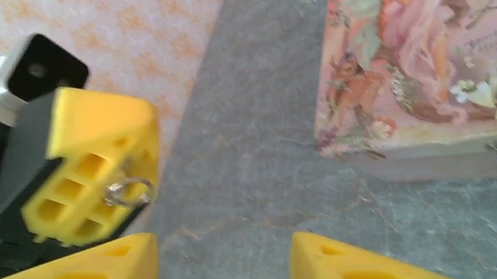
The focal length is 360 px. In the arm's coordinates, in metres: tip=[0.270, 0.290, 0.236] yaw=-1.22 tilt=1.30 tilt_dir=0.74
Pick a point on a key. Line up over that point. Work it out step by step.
Key: pixel (130, 191)
Going straight down, the gripper lands: below the image
Error right in the image ≈ -0.054 m
Error up in the image ≈ 0.035 m
Image right, in the arm's axes = (cos(yaw), sin(yaw)) = (cos(-1.22), sin(-1.22)) = (0.344, -0.939)
Image up, in the arm's axes = (-sin(yaw), cos(yaw)) = (0.939, 0.344)
Move = error right × image right + error up × image up = -0.054 × (0.344, -0.939) + 0.035 × (0.939, 0.344) = (0.014, 0.063) m
Target = tip + move = (0.270, 0.290) + (0.014, 0.063) = (0.284, 0.353) m
Distance to move = √(0.014² + 0.063²) = 0.065 m
Lined up already (within 0.02 m)? 0.065 ≥ 0.02, so no
